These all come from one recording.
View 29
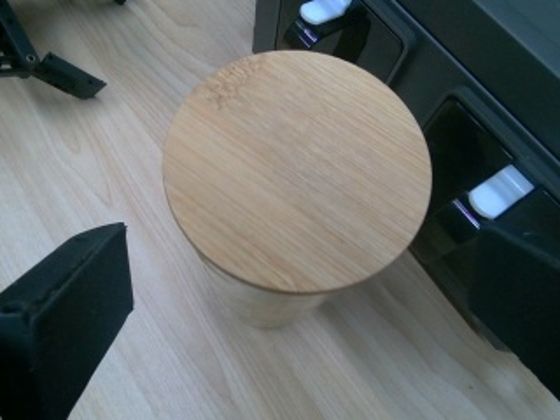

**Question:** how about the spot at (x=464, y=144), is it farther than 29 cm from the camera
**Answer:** no

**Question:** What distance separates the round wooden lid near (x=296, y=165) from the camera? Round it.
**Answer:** 9 cm, roughly.

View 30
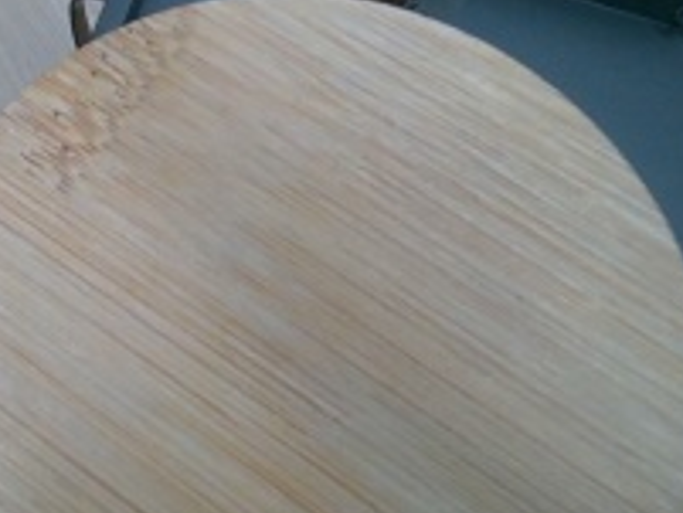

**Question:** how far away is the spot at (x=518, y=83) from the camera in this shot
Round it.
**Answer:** Roughly 7 cm from the viewpoint.

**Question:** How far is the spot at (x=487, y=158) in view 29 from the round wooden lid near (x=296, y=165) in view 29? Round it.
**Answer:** About 10 cm.

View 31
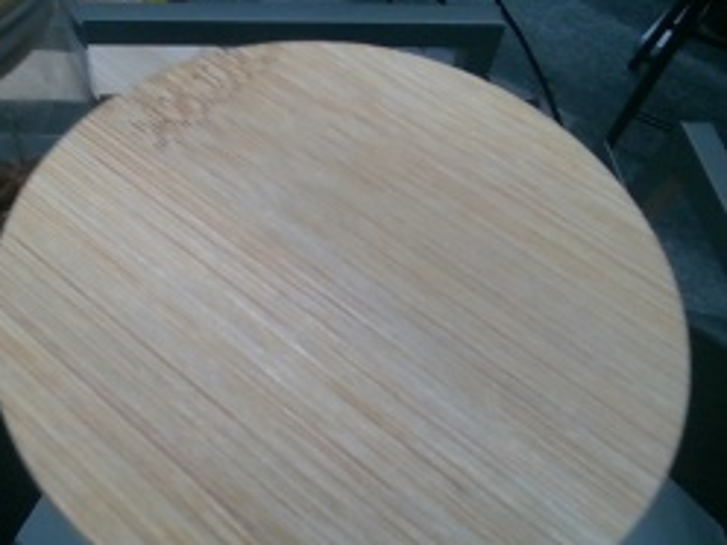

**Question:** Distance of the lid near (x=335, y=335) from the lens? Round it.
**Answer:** That's 6 cm.

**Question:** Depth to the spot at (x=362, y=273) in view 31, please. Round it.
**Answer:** The camera is 7 cm from the spot at (x=362, y=273) in view 31.

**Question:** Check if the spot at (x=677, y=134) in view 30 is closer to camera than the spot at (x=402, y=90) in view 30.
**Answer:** no

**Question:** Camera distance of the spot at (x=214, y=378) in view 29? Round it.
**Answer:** Depth: 22 cm.

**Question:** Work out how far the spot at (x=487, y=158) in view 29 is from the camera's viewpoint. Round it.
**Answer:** I'd estimate 15 cm.

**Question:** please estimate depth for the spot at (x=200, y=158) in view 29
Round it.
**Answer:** Looks like 9 cm.

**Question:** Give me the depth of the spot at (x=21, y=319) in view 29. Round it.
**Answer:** About 5 cm.

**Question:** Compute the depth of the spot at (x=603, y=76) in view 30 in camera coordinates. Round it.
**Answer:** Depth: 35 cm.

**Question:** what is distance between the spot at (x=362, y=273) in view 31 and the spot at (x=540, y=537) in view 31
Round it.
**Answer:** Looks like 3 cm.

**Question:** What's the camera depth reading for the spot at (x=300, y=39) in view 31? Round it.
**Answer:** About 25 cm.

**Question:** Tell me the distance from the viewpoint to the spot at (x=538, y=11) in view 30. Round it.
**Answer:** It's roughly 36 cm from the lens.

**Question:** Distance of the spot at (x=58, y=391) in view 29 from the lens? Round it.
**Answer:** I'd estimate 6 cm.

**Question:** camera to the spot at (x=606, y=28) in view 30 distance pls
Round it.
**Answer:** I'd say 36 cm.

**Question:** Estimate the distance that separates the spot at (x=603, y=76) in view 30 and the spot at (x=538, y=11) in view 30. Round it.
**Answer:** Roughly 4 cm.

